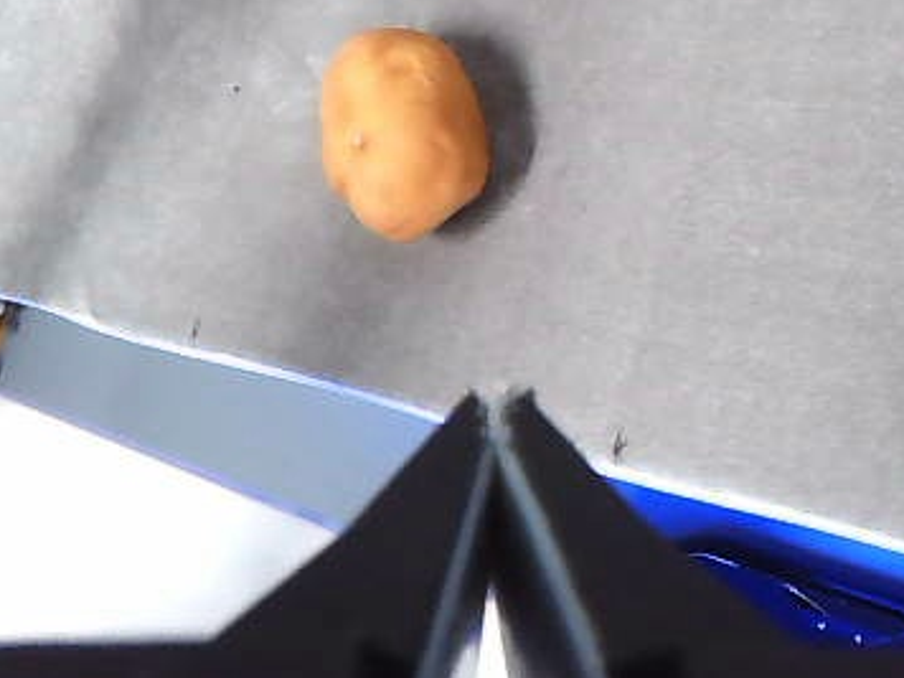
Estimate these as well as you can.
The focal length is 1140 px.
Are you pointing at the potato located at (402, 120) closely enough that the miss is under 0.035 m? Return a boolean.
False
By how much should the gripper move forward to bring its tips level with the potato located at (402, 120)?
289 mm
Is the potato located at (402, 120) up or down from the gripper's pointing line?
Down
